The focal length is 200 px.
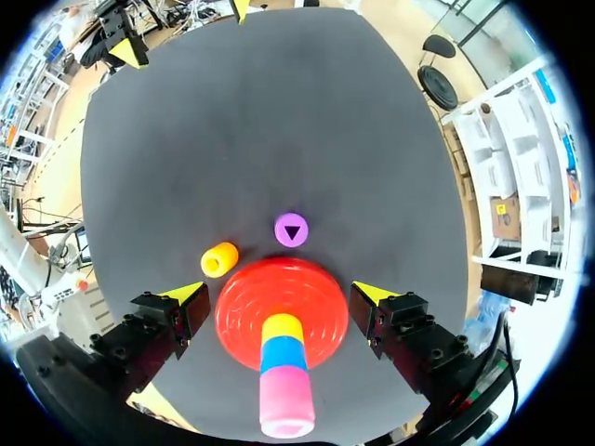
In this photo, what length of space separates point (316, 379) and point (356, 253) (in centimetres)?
21.6

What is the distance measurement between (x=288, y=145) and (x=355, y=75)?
0.561 feet

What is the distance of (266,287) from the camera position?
0.675 feet

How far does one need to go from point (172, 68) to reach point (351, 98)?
31.4 centimetres

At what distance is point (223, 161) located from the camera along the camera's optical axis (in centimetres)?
23.2

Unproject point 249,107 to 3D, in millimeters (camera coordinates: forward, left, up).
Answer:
(233, 50, 149)

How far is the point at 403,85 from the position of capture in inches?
9.37

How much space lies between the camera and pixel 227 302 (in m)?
0.205

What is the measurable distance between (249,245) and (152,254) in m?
0.147

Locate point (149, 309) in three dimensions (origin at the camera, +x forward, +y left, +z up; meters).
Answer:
(0.058, 0.055, -0.037)

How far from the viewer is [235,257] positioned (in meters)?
0.219

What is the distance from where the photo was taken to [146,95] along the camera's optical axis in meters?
0.229

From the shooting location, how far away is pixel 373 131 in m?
0.236

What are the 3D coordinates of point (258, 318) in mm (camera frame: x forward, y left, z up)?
(204, 32, -117)

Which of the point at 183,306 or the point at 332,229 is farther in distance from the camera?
the point at 332,229

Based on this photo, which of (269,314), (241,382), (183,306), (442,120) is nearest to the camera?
(183,306)

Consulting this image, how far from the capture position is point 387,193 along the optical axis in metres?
0.235

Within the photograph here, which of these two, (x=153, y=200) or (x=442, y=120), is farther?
(x=442, y=120)

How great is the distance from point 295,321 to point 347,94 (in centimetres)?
30.8

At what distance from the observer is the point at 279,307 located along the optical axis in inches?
8.07

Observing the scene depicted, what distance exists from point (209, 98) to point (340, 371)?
0.458 metres

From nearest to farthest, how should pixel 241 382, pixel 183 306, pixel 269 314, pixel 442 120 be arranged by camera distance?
1. pixel 183 306
2. pixel 269 314
3. pixel 241 382
4. pixel 442 120

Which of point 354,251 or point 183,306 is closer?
point 183,306
